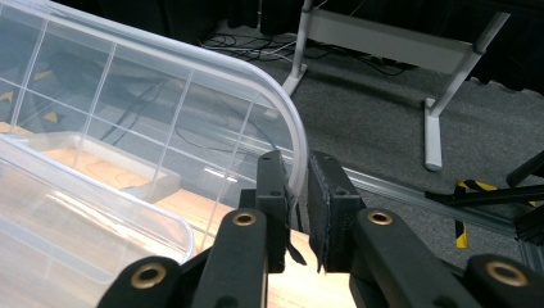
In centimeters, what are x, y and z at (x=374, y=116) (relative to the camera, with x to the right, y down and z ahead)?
(53.0, -19.5, 144.0)

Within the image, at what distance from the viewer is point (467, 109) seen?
153.4cm

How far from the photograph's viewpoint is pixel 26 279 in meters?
0.262

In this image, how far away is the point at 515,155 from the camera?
1.338 metres

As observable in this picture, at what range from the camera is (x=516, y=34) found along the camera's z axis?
1458 millimetres

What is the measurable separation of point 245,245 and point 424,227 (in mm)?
1177

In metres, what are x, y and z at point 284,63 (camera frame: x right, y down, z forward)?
(0.076, -0.540, 1.667)

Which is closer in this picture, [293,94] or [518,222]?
[518,222]

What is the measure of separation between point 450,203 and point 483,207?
16.5 cm

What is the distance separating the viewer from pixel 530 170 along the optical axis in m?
0.921

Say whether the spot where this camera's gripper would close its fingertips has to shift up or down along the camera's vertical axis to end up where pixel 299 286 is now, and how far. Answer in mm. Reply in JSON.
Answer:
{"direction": "down", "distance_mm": 123}

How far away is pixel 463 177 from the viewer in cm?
122.8

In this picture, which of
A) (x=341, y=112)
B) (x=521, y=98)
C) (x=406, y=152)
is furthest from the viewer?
(x=521, y=98)

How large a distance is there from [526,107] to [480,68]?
0.332 m

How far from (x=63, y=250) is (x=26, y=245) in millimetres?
37

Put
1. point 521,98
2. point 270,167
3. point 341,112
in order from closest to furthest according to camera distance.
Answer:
point 270,167 < point 341,112 < point 521,98

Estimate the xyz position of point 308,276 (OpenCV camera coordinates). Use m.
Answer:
(0.037, 0.122, 0.278)

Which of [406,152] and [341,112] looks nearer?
[406,152]

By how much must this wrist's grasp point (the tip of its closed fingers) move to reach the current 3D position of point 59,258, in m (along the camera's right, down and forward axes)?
(-0.222, 0.099, 0.167)

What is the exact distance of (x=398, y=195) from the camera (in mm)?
1137

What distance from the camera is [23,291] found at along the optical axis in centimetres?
25.5

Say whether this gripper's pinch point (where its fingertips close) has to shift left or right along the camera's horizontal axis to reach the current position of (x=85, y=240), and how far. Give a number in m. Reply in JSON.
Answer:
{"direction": "left", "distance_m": 0.205}

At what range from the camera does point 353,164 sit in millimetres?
1222

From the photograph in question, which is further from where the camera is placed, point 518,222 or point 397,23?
point 397,23

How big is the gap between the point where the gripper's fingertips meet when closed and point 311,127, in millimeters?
1255

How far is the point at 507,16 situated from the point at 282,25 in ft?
3.802

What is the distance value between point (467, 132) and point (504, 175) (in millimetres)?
263
